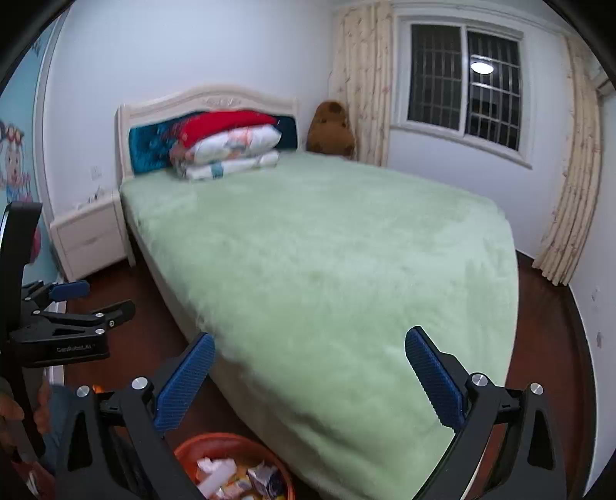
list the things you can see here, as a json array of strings ["bed", "pale green bed cover", "headboard", "folded bedding", "brown plush toy", "curtains", "window", "white nightstand", "trash bin", "gripper jaws"]
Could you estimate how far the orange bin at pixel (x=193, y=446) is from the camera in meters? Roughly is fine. 0.31
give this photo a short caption robot gripper facing a neatly covered bed
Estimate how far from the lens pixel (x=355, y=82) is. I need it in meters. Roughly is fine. 2.03
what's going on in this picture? a gripper with blue pads is held in front of a large bed with a pale green cover, in a bedroom with a barred window, patterned curtains and a bin of trash on the floor.
